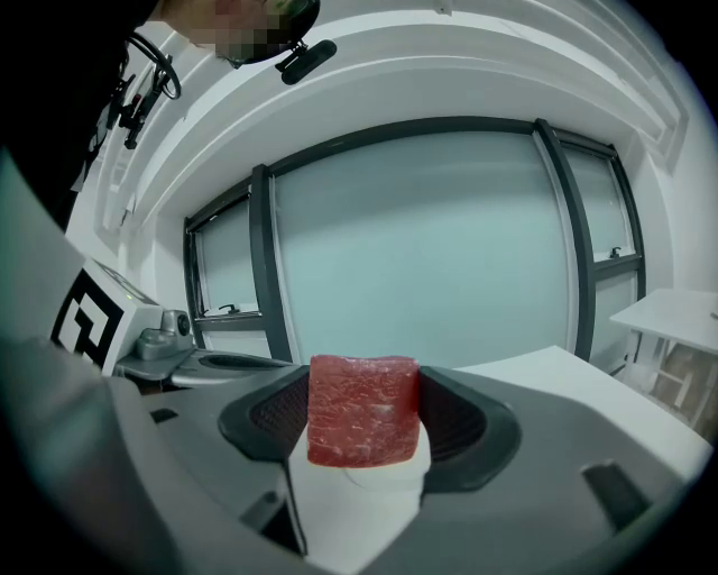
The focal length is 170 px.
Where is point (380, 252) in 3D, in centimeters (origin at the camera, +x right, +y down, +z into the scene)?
(8.1, -15.8, 75.7)

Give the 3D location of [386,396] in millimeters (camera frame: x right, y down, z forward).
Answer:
(13, 62, 85)

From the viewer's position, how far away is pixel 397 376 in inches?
3.58

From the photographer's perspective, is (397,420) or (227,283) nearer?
(397,420)

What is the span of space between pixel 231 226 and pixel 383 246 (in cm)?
102.2

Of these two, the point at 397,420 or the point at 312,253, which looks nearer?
the point at 397,420

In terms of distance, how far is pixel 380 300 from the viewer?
0.78m

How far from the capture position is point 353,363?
89 millimetres

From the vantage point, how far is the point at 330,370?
0.09 metres

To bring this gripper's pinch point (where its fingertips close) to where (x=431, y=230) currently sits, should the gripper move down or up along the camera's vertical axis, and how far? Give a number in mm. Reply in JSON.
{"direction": "up", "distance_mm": 302}

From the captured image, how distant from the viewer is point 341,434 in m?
0.08

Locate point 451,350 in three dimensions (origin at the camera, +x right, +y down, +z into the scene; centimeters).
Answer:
(41.9, 30.3, 72.5)

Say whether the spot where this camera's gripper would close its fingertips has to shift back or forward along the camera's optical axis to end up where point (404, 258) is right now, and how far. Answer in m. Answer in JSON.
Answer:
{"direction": "forward", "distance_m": 0.632}

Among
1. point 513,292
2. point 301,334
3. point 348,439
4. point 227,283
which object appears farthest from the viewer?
point 227,283

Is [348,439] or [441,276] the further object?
[441,276]

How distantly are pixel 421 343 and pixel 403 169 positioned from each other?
0.83 metres

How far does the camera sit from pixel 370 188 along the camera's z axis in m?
0.74

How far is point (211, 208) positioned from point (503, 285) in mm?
1792

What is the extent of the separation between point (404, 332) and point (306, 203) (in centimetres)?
81.1

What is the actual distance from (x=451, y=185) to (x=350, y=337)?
87.0cm

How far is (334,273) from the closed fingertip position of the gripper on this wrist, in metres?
0.72

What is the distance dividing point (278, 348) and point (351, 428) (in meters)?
0.86

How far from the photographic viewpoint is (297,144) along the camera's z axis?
2.249 feet

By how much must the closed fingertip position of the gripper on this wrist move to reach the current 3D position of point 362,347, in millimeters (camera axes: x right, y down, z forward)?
(7, 247, 705)

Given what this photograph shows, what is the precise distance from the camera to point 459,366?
720 millimetres

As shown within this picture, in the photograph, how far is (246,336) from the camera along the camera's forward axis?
3.072ft

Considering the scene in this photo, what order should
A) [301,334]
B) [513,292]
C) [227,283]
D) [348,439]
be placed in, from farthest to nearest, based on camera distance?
1. [227,283]
2. [301,334]
3. [513,292]
4. [348,439]
